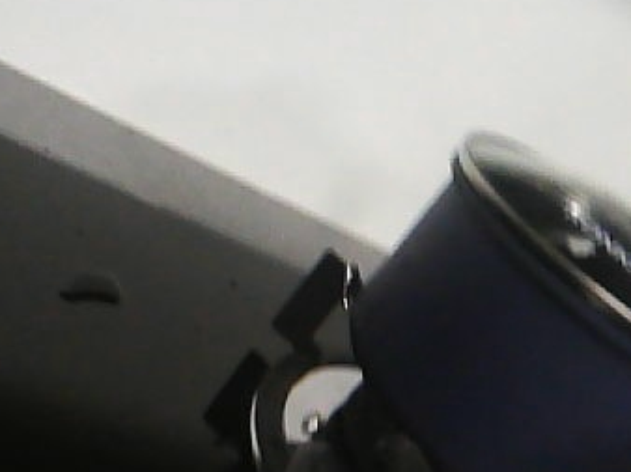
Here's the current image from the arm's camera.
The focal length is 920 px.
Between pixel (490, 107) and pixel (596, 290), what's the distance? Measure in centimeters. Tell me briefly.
33.7 cm or so.
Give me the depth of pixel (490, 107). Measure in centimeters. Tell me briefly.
It's 60.1 cm away.
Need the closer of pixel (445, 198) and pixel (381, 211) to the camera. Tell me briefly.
Pixel (445, 198) is the nearer one.
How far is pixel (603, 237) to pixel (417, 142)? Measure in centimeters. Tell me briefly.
Approximately 30.2 cm.
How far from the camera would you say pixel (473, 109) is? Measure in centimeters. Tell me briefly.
Approximately 60.0 cm.
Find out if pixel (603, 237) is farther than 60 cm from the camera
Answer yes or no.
No
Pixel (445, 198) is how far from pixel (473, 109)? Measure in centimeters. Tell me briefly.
I'd say 28.2 cm.
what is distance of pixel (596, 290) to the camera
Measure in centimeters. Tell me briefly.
Around 28.1 cm.
